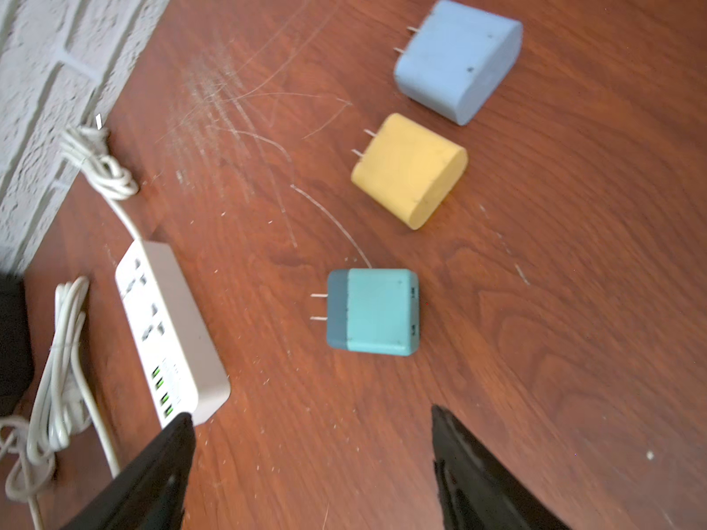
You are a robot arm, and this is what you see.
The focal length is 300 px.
Let me know the depth of the teal plug seen at (378, 311). In centimeters, please. Reply in plain English.
It's roughly 14.9 centimetres from the lens.
Pixel (97, 478) further away than pixel (146, 480)? (Y/N)
Y
Estimate the true distance between the teal plug seen at (378, 311) and pixel (97, 478). In centimeters, please. Reply in plain English.
Estimated: 36.6 centimetres.
Which has more distance from the camera: pixel (456, 462) or pixel (291, 189)? Reply in plain English.
Pixel (291, 189) is deeper.
Pick the farther one: pixel (210, 270) or pixel (634, 405). Reply in plain English.
Pixel (210, 270), by depth.
How far away from the viewer does pixel (641, 39) sit? In centimeters, please. Reply in plain English.
14.1 centimetres or so.
dist pixel (634, 405) to pixel (291, 189)? In centimeters, please. Reply in plain English.
About 20.2 centimetres.
